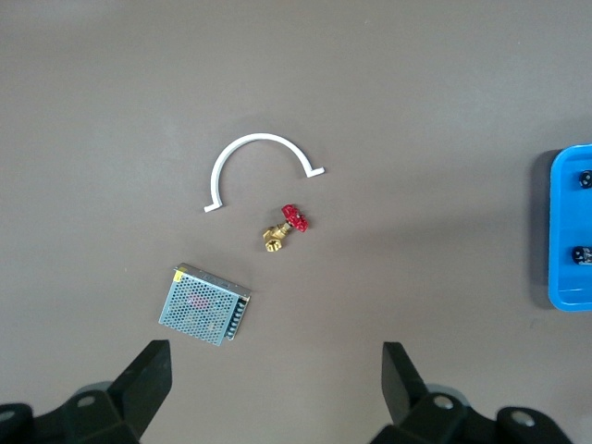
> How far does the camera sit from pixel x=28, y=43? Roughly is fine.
Depth: 56 cm.
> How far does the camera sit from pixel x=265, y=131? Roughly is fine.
Depth: 57 cm.
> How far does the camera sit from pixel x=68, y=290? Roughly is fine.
Depth: 63 cm.
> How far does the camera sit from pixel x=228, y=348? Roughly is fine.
Depth: 64 cm.
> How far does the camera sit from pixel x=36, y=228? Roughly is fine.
Depth: 61 cm.
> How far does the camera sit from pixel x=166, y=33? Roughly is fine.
Depth: 55 cm.
